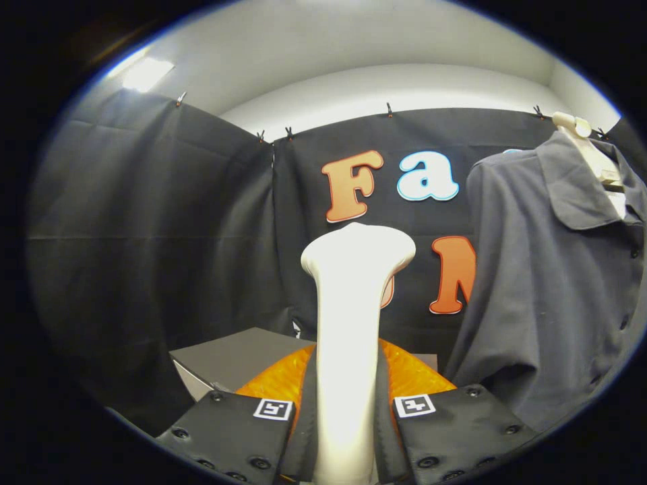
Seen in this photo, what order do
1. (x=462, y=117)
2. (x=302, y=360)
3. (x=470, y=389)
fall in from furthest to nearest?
(x=462, y=117), (x=302, y=360), (x=470, y=389)

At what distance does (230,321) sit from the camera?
819 millimetres

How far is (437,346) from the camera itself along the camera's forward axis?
699 millimetres

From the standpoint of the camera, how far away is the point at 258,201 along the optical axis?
105.6 centimetres

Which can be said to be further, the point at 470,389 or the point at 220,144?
the point at 220,144

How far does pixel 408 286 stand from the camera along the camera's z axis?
0.79 m

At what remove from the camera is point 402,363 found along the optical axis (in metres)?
0.10

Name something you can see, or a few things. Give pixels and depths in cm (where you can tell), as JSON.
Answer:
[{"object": "pale hanger", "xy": [588, 151]}, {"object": "white ceiling", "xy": [380, 60]}, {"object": "bright light", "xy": [145, 73]}, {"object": "grey box", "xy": [231, 360], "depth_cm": 38.1}]

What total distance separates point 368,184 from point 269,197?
1.709 ft

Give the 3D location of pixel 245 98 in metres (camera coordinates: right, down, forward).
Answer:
(-0.922, -1.855, 1.840)

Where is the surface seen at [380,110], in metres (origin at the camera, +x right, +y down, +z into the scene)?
(0.281, -0.817, 0.957)

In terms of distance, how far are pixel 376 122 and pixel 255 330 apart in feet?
3.74

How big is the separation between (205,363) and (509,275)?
52.5 centimetres

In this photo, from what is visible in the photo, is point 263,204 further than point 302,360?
Yes

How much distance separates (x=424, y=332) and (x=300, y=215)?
0.85 metres

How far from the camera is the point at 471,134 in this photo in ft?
2.28

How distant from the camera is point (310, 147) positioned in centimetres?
109.7

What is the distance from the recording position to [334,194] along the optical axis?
1003mm
